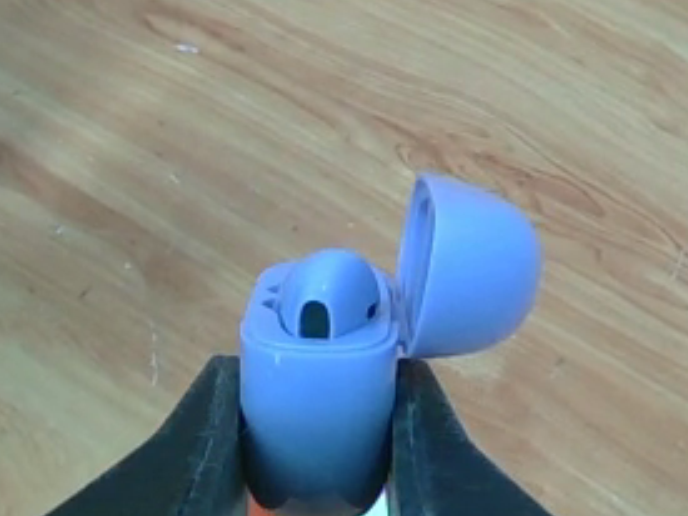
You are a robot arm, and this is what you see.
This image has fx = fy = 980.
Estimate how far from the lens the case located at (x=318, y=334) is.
12.0 centimeters from the camera.
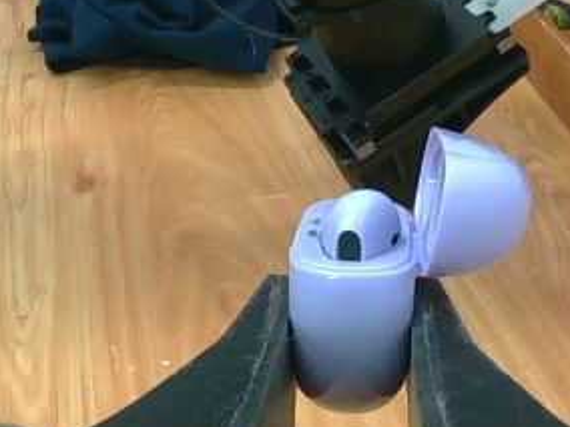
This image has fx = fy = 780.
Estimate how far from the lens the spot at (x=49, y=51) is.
55.4 centimeters from the camera.
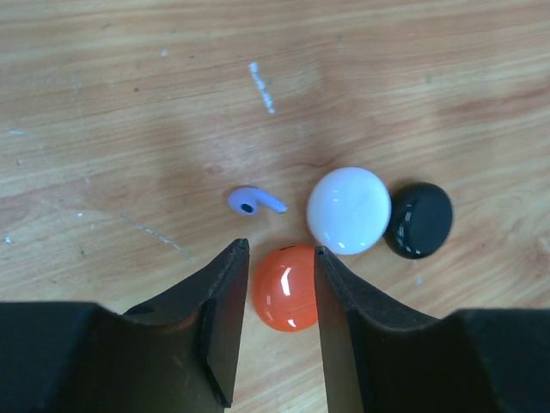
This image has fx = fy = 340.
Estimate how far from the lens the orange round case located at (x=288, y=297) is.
17.7 centimeters from the camera.
